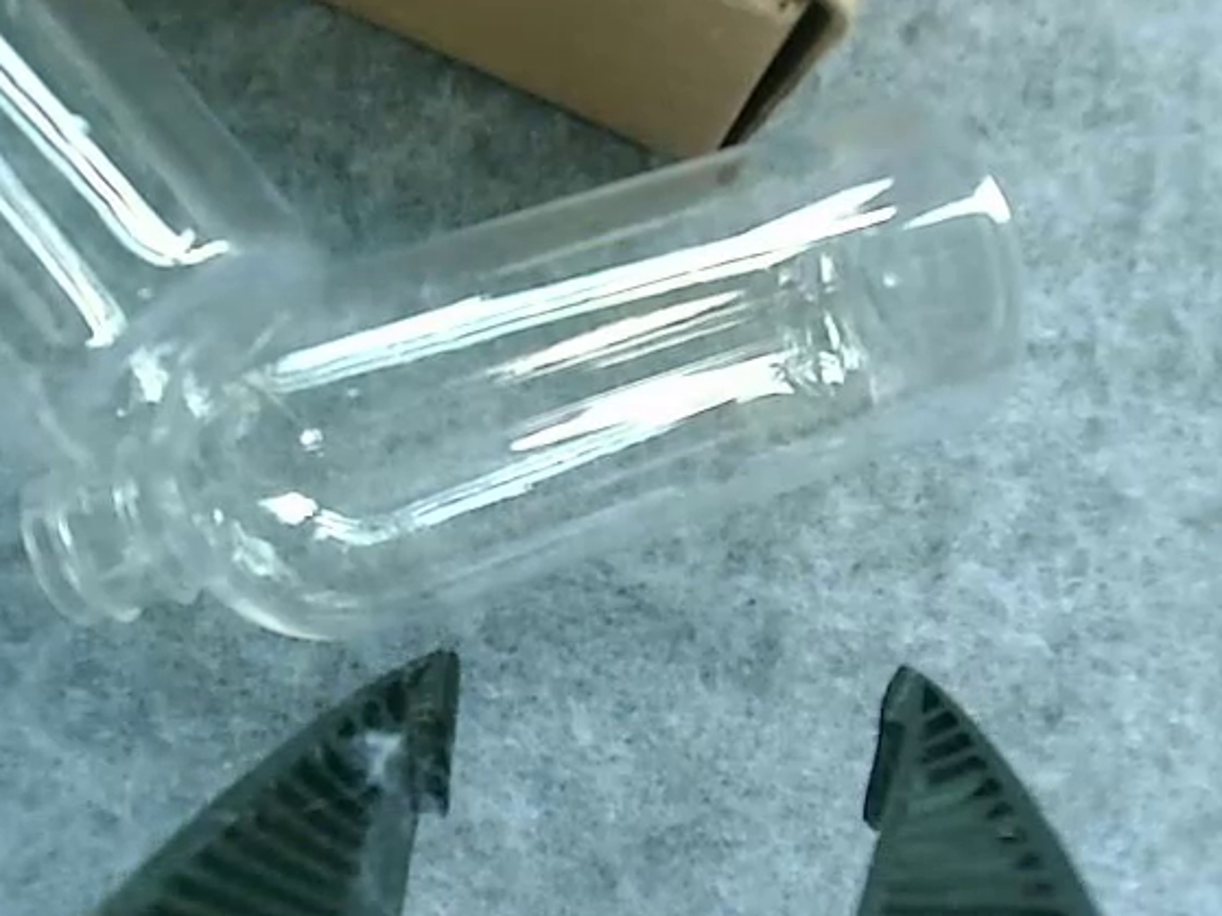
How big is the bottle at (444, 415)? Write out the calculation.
Real size ≈ 14.4 cm
Edges: (24, 528), (1017, 262)
Size in the image = √((1017 - 24)² + (528 - 262)²) = 1028 px
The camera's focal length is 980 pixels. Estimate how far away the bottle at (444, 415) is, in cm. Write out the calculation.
Depth = focal length · real size / size in the image = 980 · 14.4 / 1028 = 13.7 cm
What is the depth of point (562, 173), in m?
0.141
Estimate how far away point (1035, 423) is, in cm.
14.5
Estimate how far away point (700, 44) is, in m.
0.112
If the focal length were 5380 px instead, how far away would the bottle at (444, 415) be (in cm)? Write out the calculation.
Depth = focal length · real size / size in the image = 5380 · 14.4 / 1028 = 75.4 cm
